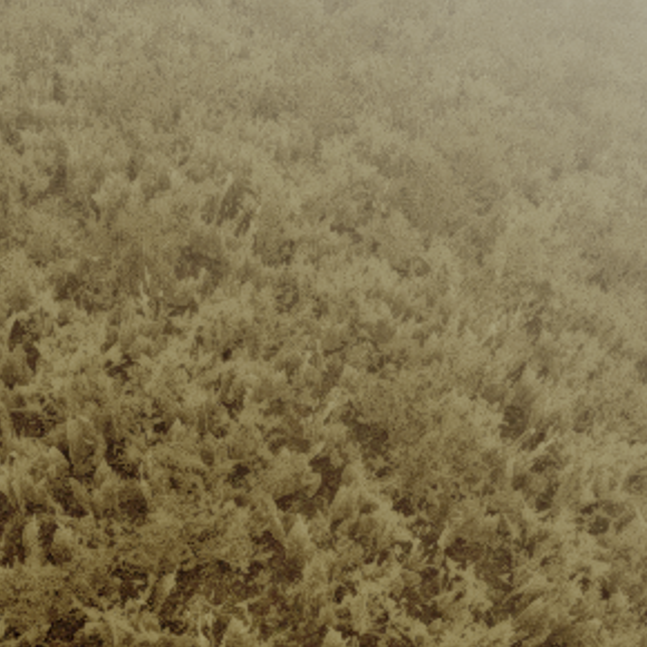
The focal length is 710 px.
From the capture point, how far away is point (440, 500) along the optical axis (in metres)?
4.44

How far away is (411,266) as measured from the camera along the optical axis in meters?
6.15

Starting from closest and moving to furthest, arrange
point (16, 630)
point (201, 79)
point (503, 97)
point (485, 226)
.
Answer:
point (16, 630), point (485, 226), point (201, 79), point (503, 97)

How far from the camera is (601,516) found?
4.60 m

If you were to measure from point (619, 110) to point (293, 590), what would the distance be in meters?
7.14

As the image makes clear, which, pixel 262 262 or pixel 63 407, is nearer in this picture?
pixel 63 407

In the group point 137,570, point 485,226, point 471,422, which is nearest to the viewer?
point 137,570

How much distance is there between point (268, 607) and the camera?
385cm

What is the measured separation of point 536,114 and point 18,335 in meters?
6.48

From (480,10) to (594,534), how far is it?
8.66 meters

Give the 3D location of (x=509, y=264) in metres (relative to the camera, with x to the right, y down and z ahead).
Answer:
(1.51, -0.41, 5.97)

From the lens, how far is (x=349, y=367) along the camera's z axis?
204 inches

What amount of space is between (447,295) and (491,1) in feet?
22.3

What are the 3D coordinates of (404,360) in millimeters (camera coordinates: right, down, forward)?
(636, 330, 5603)

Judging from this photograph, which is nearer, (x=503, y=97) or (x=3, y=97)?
(x=3, y=97)

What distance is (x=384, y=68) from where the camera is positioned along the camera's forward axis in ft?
27.6

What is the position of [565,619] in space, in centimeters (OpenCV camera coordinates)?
(142, 173, 390)

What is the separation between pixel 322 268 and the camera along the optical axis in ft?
18.5

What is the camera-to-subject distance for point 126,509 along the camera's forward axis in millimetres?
4140

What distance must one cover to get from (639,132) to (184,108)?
574 centimetres

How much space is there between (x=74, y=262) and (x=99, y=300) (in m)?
0.31

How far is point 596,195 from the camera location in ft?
24.2

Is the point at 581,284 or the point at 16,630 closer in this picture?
the point at 16,630
